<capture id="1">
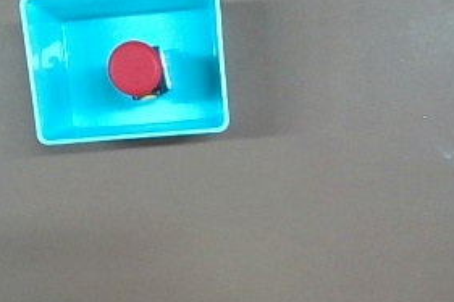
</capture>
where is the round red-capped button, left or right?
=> Left
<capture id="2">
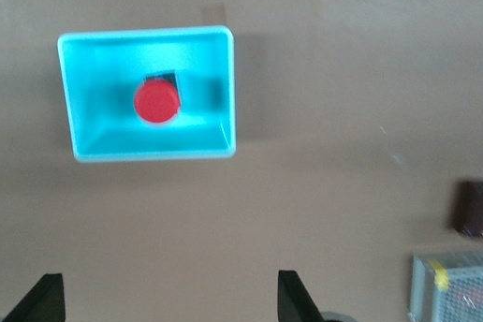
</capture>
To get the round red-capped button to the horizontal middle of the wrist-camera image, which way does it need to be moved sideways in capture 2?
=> Right
